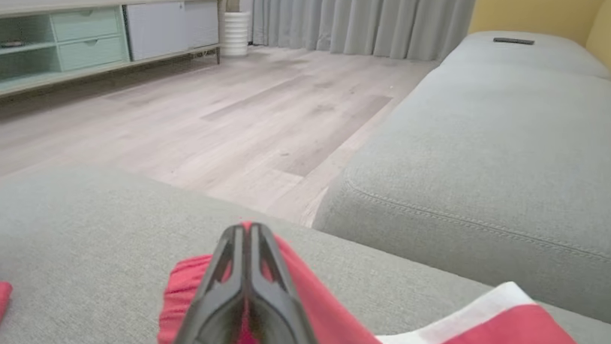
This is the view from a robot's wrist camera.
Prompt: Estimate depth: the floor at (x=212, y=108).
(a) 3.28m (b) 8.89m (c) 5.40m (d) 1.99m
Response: d

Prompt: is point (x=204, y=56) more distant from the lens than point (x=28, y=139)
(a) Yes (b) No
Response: a

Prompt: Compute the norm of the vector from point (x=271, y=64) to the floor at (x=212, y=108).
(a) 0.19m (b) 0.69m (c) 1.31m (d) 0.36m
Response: c

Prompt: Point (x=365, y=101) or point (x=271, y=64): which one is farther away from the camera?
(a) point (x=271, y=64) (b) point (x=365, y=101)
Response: a

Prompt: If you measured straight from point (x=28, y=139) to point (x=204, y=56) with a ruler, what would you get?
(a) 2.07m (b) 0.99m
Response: a

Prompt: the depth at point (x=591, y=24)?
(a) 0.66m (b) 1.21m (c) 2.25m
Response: c

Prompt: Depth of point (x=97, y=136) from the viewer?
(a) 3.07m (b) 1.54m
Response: b

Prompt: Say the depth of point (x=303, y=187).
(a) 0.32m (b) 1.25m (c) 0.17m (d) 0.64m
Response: b

